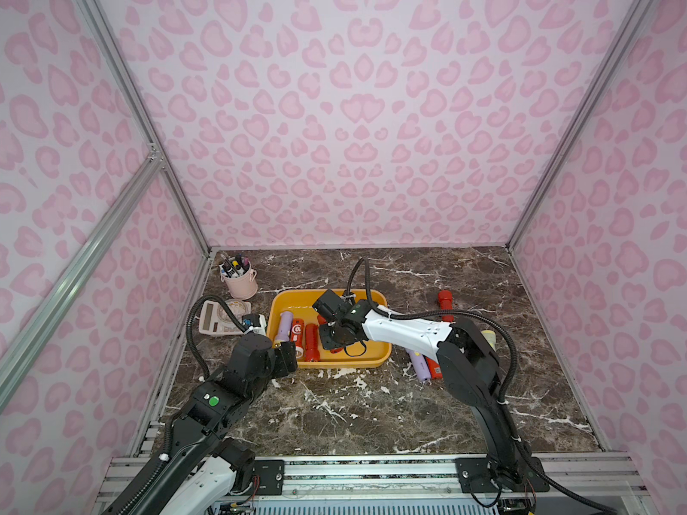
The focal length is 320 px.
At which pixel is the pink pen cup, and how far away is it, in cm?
(243, 287), 107.1 cm
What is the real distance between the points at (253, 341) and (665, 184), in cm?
91.5
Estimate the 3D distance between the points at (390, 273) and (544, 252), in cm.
52.2
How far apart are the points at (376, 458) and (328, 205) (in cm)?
78.5
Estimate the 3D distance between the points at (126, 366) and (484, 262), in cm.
117.9
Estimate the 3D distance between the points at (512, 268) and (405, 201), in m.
0.461
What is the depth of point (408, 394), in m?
0.875
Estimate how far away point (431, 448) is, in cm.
79.2
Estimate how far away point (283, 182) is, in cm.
105.8
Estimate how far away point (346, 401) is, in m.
0.866
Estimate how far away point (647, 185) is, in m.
0.728
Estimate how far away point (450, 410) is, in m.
0.850
